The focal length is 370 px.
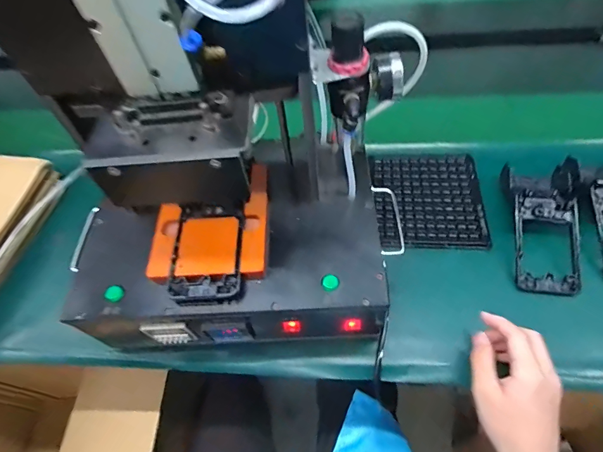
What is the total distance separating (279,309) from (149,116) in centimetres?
20.6

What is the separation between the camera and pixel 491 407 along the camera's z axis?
13.97 inches

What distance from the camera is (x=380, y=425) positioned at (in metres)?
0.553

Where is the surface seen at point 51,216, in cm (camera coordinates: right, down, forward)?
(-38.9, -1.5, 58.1)

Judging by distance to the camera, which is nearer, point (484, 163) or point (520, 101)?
point (484, 163)

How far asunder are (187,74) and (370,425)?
529 millimetres

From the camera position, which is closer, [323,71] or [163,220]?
[323,71]

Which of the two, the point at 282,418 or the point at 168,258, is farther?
the point at 282,418

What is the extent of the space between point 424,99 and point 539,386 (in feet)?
1.780

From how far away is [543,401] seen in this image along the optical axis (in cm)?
33.6

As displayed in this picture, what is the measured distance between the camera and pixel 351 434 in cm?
55.1

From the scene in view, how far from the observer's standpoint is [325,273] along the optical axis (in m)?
0.371

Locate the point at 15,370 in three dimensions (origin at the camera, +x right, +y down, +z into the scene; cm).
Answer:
(-62.0, 31.4, 80.9)

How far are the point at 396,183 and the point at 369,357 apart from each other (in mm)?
261

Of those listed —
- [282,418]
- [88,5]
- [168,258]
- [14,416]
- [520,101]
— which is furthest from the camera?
[282,418]

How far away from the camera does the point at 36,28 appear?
0.284 meters

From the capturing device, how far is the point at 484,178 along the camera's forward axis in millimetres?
547

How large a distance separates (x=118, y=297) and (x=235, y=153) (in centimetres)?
21.3

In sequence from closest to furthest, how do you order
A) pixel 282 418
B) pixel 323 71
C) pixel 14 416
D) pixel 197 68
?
pixel 197 68
pixel 323 71
pixel 14 416
pixel 282 418

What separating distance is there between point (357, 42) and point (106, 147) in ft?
0.719

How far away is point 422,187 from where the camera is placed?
1.819ft

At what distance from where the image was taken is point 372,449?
1.759ft

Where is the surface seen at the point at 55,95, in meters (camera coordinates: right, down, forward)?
(-0.204, -0.108, 0.309)
